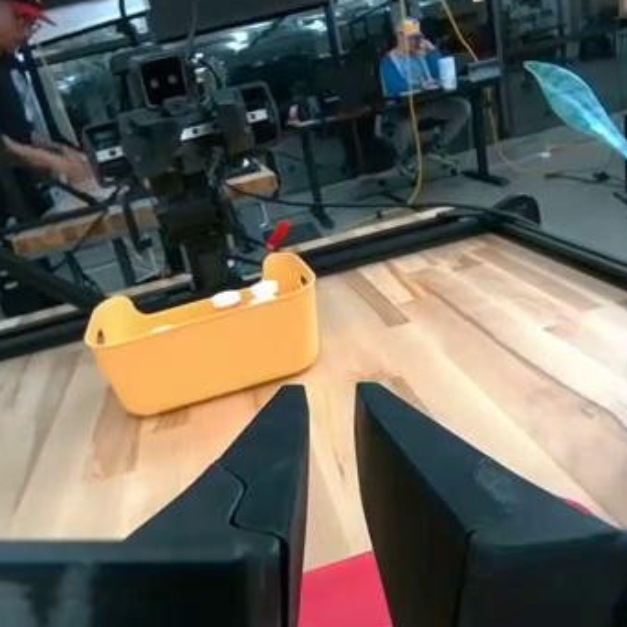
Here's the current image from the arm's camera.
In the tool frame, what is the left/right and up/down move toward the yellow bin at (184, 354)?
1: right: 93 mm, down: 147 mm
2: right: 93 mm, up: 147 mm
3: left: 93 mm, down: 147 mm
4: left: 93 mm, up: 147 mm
3

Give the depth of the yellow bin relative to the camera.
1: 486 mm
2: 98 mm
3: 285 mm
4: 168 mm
1

